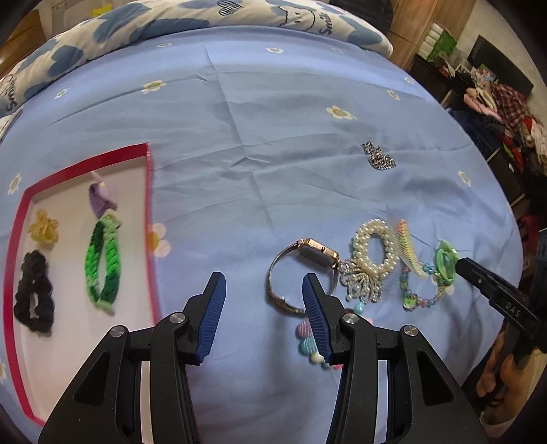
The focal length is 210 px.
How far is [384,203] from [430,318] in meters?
0.148

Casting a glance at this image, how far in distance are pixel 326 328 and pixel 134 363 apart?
0.080m

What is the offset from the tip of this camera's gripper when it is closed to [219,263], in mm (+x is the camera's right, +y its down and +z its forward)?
(-36, -3, 36)

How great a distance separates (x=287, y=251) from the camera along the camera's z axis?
178 millimetres

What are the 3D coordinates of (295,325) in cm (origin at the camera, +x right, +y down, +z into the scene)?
(2.4, 7.8, 14.9)

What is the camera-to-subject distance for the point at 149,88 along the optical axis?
27.4cm

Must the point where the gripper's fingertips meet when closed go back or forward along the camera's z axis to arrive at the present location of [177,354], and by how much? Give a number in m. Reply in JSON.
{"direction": "back", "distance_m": 0.073}

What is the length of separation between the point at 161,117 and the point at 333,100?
0.951 ft

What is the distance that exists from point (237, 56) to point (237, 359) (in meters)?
0.536

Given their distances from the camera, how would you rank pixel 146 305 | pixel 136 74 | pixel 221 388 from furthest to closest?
pixel 136 74
pixel 146 305
pixel 221 388

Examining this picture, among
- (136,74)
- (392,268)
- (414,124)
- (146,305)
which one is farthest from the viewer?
(414,124)

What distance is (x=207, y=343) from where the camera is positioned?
0.075 meters

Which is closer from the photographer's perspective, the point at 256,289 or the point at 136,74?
the point at 256,289

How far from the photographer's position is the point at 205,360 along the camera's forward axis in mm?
127

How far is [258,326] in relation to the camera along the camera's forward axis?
0.146 metres

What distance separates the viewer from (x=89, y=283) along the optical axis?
12.8 centimetres

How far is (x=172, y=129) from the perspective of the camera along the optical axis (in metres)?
0.231

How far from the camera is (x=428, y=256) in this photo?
0.194 m

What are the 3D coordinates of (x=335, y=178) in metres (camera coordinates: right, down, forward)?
(0.083, -0.053, 0.229)

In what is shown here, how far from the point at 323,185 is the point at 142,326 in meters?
0.221

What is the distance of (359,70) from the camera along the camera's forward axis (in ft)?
1.499

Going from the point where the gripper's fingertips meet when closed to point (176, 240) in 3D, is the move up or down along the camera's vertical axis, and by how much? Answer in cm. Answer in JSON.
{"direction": "up", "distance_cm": 2.1}

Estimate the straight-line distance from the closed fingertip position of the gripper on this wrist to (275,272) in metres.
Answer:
0.040

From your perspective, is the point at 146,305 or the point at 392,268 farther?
the point at 392,268

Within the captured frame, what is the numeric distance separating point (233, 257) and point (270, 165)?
0.364ft

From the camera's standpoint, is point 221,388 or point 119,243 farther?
point 119,243

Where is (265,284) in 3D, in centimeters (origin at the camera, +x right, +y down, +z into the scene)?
(0.1, 4.7, 16.3)
